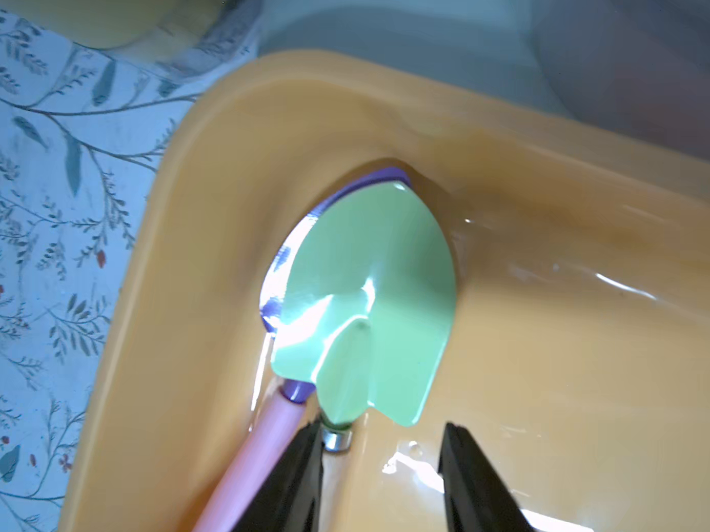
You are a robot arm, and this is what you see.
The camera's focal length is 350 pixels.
Input: To avoid crossing, the arm entering from the image's right edge should take which object, the pink handle at [256, 457] or the green-bladed shovel at [379, 293]? Format: JSON
Output: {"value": "the green-bladed shovel"}
Input: Which one, the pink handle at [256, 457] or the green-bladed shovel at [379, 293], is not the leftmost of the two? Format: JSON
Output: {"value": "the green-bladed shovel"}
